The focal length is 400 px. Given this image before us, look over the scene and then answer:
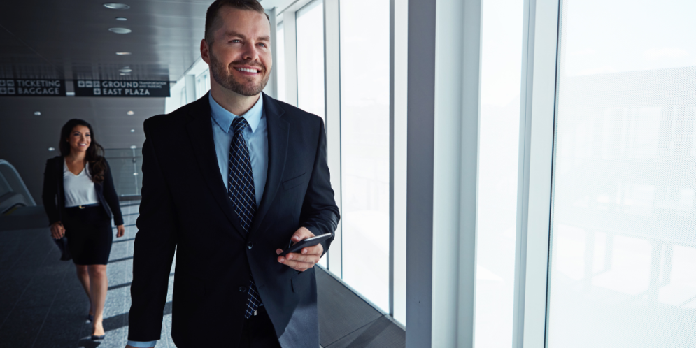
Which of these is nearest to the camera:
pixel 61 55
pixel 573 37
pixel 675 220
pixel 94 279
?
pixel 675 220

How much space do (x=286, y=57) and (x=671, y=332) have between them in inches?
168

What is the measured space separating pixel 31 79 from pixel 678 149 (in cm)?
1033

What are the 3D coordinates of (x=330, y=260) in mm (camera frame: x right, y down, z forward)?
(-183, 902, 4221)

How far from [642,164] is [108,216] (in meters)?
3.80

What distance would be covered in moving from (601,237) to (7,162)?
14.0 metres

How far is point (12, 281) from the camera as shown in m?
4.79

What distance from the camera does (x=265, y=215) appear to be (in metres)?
1.27

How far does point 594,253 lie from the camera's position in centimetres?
147

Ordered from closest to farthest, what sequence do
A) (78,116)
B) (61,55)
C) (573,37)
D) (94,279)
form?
(573,37) → (94,279) → (61,55) → (78,116)

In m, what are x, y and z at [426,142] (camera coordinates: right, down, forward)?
(0.35, -0.14, 1.82)

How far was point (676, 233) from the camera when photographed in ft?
3.99

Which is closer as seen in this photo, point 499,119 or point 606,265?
point 606,265

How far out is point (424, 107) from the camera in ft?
5.97

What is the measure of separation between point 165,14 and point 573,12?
14.9ft

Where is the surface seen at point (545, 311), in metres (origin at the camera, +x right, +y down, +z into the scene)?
(0.85, 0.59, 1.74)

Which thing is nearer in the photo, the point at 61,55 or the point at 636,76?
the point at 636,76

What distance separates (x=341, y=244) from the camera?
13.5 feet

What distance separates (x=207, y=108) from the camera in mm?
1349

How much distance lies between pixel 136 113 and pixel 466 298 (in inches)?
515

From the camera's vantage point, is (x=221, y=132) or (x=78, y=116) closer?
(x=221, y=132)

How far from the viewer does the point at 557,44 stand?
1610 millimetres

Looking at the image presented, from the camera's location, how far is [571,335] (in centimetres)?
162
